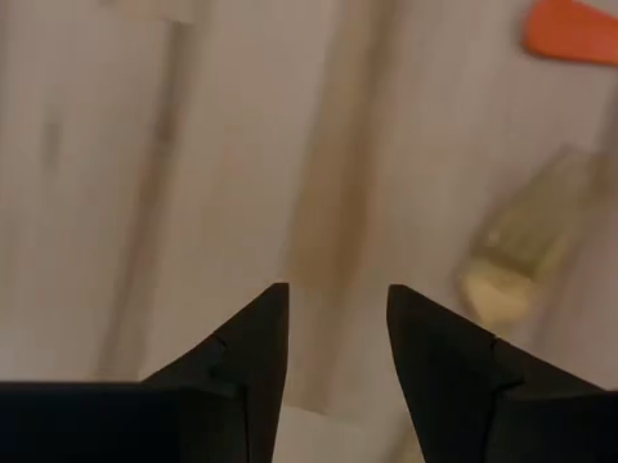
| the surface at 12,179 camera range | 5.9 inches. |
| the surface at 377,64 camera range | 5.4 inches. |
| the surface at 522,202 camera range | 5.6 inches. |
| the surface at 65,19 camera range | 5.6 inches. |
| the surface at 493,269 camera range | 5.7 inches. |
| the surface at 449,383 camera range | 2.8 inches. |
